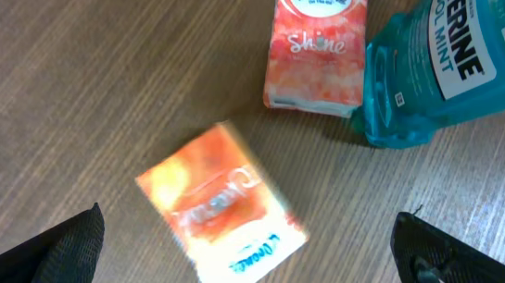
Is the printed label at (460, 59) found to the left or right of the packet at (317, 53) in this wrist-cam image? right
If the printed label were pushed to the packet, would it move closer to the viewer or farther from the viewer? farther
